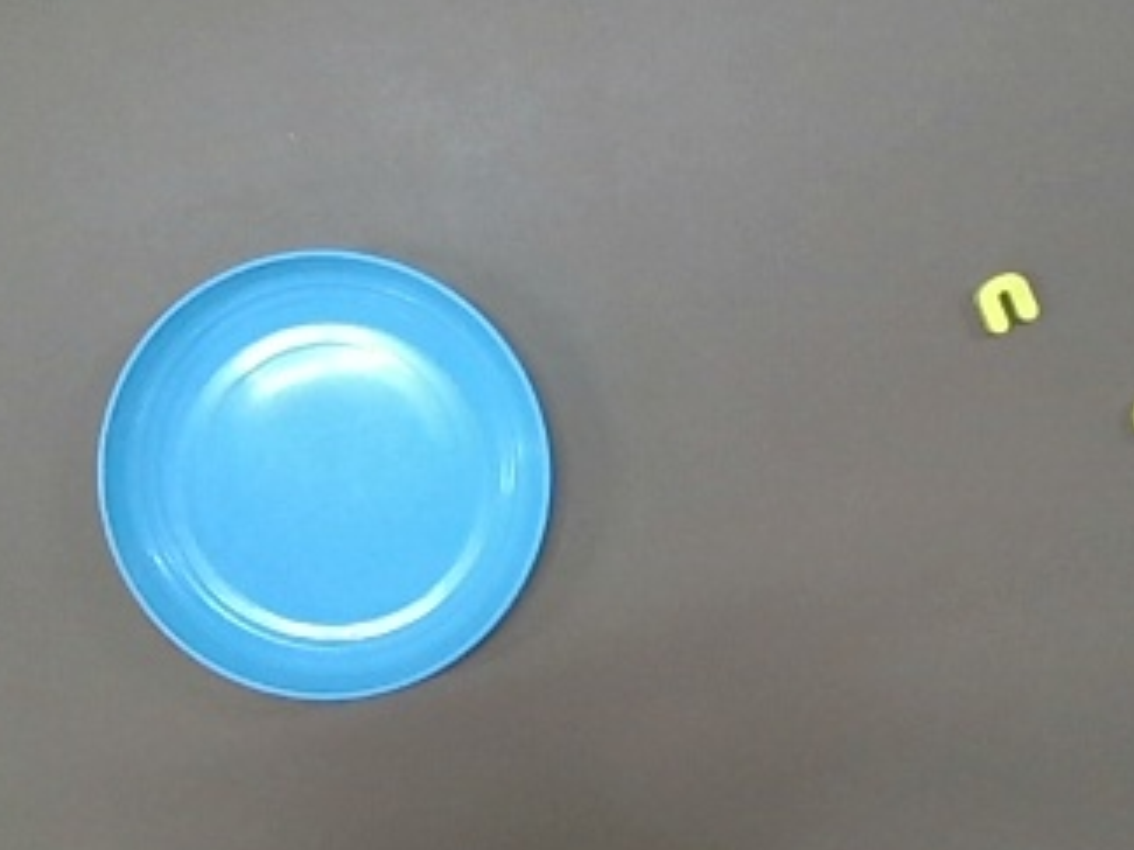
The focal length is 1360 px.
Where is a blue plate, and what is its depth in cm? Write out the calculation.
Position in the image: (327, 477)
Endpoints: (99, 477), (554, 477)
Apparent size = 554 - 99 = 455 px
Real size ≈ 19.9 cm
Depth = focal length * real size / apparent size = 1360 * 19.9 / 455 = 59.5 cm
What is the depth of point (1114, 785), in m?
0.631
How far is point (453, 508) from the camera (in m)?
0.610
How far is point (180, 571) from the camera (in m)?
0.607
